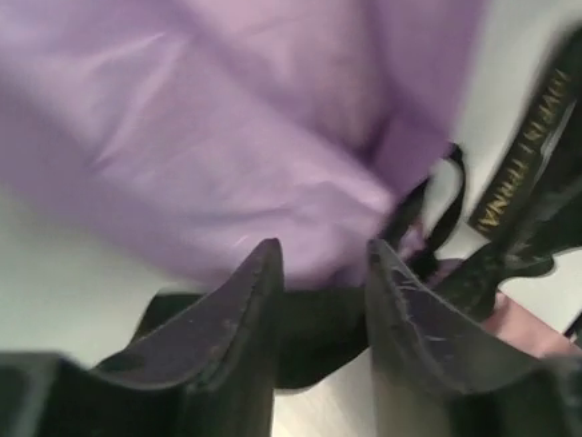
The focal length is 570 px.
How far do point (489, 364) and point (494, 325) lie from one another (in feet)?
0.589

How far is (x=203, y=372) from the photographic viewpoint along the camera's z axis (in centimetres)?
7.0

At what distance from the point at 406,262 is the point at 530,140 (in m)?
0.128

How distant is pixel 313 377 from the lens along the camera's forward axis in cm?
20.5

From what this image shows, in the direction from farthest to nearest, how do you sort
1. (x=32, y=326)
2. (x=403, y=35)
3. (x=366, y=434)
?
(x=366, y=434) > (x=32, y=326) > (x=403, y=35)

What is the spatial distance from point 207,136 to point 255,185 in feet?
0.079

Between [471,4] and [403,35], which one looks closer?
[471,4]

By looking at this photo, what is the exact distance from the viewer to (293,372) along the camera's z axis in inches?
7.95

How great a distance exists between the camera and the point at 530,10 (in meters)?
0.327

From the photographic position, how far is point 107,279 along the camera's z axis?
251 mm

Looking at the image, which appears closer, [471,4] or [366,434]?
[471,4]

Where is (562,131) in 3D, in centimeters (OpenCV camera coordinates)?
(10.4, -3.3, 21.0)

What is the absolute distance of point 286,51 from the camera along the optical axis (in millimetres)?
233

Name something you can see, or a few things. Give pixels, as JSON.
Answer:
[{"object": "ribbon", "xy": [519, 171]}]

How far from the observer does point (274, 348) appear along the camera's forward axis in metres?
0.120

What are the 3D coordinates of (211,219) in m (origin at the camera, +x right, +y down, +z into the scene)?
(-0.028, 0.000, 0.205)

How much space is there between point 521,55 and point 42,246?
272mm

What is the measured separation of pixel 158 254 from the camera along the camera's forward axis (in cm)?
21.6
